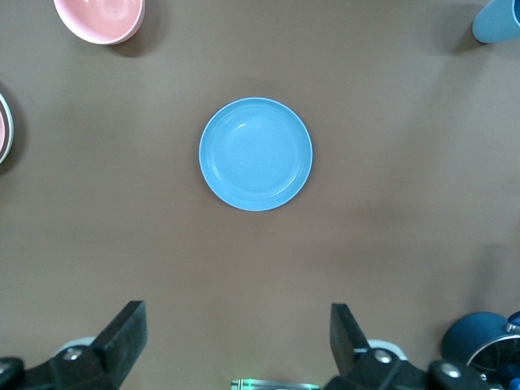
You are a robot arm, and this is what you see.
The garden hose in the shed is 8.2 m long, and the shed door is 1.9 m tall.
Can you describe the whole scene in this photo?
A robot's dark gripper fingers reach in from the bottom over a plain brownish-grey surface. A light blue plate sits near the middle, with a pink bowl at the top left and blue items at the right edge. Several of the objects are cut off by the edges of the photo.
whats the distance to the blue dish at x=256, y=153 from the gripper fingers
0.425 m
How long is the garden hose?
The garden hose is 8.2 m long.
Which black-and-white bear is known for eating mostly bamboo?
The giant panda
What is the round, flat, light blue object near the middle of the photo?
A plate
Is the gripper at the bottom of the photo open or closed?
The gripper is open, with a wide gap between its two dark fingers.
